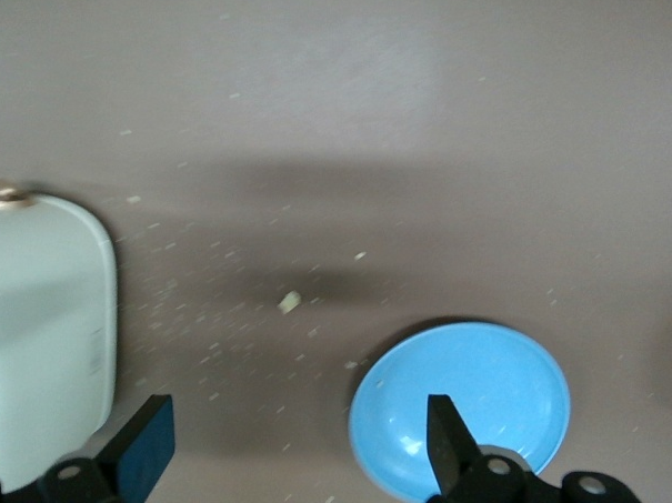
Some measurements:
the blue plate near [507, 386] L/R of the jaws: Right.
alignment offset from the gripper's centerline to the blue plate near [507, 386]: Right: 0.176 m / down: 0.094 m.
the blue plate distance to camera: 0.400 m.
